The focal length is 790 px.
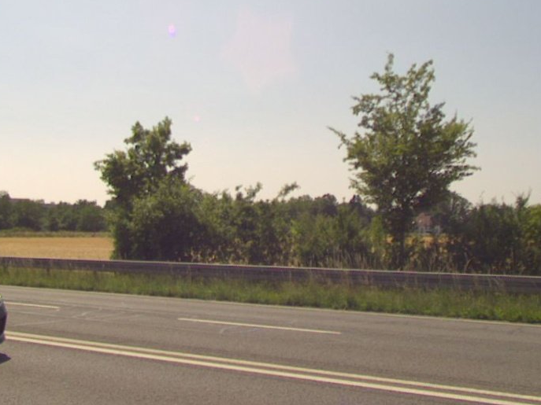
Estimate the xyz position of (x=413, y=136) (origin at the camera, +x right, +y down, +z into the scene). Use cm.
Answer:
(407, -183, 2290)

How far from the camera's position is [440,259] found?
70.6 feet

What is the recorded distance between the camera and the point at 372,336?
11.0m

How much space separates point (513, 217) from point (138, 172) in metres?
12.5

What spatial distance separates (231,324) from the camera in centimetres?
1238

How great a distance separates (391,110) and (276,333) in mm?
12297

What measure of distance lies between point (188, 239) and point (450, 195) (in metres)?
7.95

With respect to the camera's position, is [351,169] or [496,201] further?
[351,169]

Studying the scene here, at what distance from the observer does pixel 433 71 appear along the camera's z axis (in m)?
22.6

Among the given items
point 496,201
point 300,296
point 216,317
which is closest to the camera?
point 216,317

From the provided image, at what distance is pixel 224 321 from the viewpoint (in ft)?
42.7

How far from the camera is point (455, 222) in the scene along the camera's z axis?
2146 centimetres

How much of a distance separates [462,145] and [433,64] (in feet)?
7.71

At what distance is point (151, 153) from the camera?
26.8 m

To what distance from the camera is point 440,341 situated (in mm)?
10681

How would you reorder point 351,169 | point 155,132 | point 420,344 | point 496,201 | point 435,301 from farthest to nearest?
point 155,132
point 351,169
point 496,201
point 435,301
point 420,344

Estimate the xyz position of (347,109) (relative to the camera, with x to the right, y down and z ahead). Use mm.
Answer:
(2197, -2603, 22823)

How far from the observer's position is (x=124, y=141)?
2767 centimetres

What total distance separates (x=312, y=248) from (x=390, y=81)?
5.27 meters

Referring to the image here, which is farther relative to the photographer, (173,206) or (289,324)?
(173,206)

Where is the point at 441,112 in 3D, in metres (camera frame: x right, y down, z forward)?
(4.71, -2.41, 22.17)

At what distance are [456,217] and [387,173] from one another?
7.17ft

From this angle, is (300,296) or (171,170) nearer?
(300,296)
